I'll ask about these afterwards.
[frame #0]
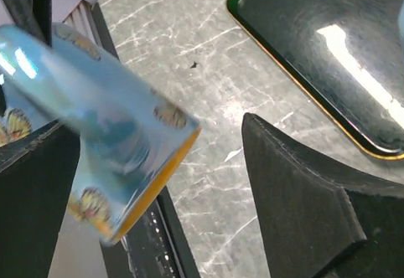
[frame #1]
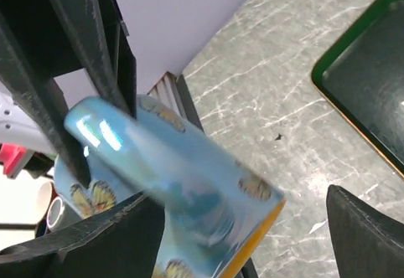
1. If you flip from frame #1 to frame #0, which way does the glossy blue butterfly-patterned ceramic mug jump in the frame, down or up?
up
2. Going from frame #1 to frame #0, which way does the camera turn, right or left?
right
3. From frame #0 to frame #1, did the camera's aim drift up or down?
up
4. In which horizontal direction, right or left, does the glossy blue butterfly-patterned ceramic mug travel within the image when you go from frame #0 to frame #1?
right
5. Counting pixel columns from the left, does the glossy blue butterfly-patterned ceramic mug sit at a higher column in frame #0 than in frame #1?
no
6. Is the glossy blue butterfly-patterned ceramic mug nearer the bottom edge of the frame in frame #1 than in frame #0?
yes
